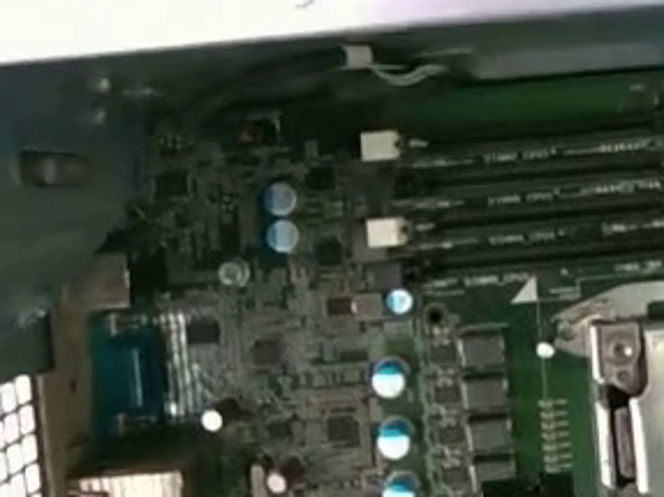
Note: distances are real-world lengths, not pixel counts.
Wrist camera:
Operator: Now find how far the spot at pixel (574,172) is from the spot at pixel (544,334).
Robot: approx. 4.1 cm
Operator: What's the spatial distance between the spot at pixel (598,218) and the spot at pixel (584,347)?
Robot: approx. 3.2 cm
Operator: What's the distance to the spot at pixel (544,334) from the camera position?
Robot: approx. 22.7 cm
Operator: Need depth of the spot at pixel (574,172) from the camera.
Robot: approx. 22.2 cm
